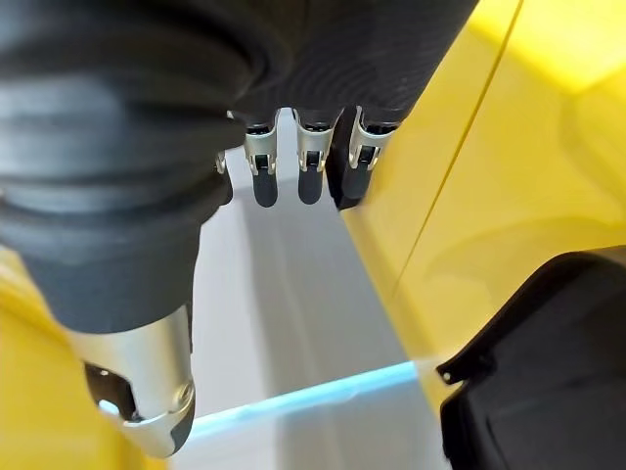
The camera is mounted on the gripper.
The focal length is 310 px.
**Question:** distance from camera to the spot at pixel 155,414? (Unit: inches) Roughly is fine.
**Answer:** 4

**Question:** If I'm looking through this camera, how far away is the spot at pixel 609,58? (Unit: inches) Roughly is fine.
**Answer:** 6

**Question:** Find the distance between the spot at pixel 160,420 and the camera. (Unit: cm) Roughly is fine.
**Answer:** 11

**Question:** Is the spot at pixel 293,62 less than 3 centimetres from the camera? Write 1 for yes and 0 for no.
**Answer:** 0

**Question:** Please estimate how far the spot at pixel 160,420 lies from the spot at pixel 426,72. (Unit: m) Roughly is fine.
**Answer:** 0.14

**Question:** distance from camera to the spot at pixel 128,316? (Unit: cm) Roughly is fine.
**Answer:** 8

